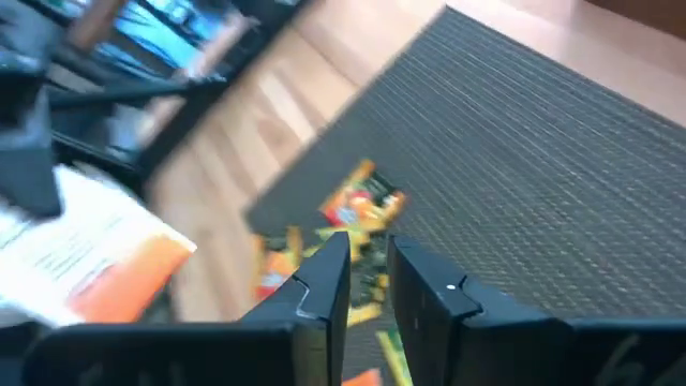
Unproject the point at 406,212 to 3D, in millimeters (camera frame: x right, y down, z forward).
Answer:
(66, 21, 339)

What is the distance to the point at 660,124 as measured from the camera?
0.255m

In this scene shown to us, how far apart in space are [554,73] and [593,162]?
3.64 inches

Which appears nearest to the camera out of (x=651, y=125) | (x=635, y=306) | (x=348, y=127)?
(x=635, y=306)

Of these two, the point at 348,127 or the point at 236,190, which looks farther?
the point at 236,190

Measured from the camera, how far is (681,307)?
0.711 ft

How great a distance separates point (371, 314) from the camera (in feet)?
1.041

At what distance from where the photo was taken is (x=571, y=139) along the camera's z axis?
0.283m

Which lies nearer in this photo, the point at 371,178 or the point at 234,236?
the point at 371,178

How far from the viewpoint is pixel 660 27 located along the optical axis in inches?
10.82

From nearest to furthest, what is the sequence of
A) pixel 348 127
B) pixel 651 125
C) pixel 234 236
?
pixel 651 125 < pixel 348 127 < pixel 234 236

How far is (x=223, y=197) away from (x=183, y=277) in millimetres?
123

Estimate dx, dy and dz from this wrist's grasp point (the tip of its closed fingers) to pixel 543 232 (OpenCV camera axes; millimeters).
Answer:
(149, 13, 162)

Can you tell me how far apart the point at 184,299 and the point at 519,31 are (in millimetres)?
507

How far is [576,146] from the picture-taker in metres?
0.280

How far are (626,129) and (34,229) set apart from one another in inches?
15.00

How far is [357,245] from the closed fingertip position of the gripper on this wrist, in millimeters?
240

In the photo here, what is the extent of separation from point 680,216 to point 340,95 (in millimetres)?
341

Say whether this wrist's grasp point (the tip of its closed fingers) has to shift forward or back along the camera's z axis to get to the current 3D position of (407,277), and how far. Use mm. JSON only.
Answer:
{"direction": "back", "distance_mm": 22}

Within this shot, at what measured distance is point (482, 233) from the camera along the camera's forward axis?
11.63 inches

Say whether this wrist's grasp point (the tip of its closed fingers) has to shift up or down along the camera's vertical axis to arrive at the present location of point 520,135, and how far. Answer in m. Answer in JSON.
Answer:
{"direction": "up", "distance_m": 0.068}

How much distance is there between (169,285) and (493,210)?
0.441m

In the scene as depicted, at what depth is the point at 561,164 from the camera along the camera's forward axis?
281mm

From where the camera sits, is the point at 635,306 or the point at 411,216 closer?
the point at 635,306

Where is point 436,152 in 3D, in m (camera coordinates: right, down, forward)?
(0.096, -0.038, 0.345)

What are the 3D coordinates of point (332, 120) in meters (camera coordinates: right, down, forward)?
(-0.007, -0.088, 0.438)

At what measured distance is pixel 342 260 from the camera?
3.35 inches
